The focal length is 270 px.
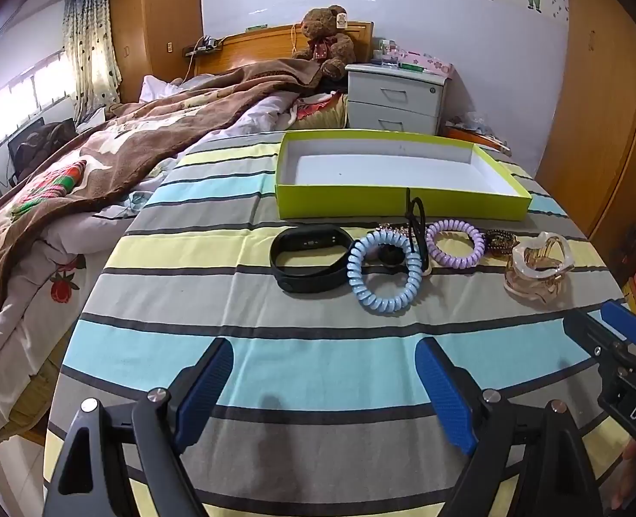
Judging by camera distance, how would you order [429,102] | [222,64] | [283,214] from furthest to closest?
[222,64]
[429,102]
[283,214]

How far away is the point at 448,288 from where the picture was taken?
17.4cm

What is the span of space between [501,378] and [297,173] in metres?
0.27

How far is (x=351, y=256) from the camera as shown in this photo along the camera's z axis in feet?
0.55

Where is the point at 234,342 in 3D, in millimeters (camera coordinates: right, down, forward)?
(-50, 50, 148)

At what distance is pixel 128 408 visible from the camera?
0.199ft

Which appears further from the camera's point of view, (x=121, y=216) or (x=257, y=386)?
(x=121, y=216)

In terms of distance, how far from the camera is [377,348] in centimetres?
14.5

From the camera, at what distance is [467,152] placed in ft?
1.06

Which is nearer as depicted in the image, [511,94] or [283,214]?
[283,214]

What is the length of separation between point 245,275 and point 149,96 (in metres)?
1.98

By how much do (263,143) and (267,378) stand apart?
339mm

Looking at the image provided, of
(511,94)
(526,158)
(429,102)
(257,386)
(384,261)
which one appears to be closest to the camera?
(257,386)

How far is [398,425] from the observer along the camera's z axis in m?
0.11

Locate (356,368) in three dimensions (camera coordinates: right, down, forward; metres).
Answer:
(0.021, 0.061, 0.137)

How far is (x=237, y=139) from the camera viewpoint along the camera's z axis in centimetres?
39.4

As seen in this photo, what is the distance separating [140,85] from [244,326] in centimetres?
232.3

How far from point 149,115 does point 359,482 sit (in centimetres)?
156.5

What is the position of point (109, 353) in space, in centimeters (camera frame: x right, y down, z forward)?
(-14.8, 6.5, 13.5)

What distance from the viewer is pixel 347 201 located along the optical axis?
8.56 inches

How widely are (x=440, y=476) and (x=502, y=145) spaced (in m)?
1.40

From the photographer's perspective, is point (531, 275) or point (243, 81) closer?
point (531, 275)

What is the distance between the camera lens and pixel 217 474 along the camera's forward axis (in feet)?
0.30
